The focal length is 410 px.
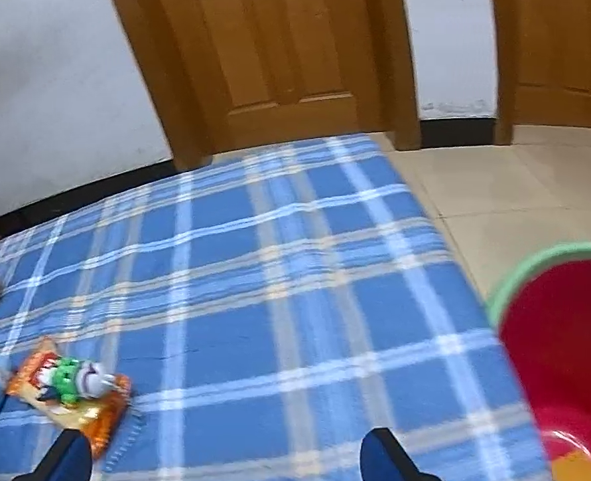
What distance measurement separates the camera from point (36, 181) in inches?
60.82

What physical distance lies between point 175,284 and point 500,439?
226 millimetres

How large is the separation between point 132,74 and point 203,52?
1.074ft

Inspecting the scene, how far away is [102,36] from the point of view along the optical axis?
1237mm

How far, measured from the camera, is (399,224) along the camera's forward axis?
28.5 cm

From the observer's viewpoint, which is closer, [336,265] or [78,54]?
[336,265]

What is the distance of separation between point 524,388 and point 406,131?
1.340m

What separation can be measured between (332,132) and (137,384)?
168.5 cm

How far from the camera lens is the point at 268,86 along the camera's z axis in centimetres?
164.8

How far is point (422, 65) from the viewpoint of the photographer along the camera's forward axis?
138.7 cm

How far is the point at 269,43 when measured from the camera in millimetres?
1534

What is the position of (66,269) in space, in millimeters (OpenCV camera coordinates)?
(-201, 19, 321)

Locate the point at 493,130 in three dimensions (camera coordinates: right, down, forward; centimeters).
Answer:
(83.4, -49.0, 153.4)

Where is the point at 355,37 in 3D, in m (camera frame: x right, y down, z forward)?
(0.271, -0.838, 1.520)

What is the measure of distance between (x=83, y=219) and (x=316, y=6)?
1.433 meters

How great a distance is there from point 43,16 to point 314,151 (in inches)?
55.05

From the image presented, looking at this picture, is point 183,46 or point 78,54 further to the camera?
point 183,46

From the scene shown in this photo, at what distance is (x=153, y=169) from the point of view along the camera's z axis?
62.82 inches

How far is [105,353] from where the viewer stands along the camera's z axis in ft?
0.766

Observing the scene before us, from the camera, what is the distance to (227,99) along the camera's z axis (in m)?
1.672

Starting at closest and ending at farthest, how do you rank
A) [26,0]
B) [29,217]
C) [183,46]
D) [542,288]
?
[542,288], [26,0], [183,46], [29,217]

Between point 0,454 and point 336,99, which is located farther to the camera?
point 336,99

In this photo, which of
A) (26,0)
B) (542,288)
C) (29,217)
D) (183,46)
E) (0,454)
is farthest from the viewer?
(29,217)
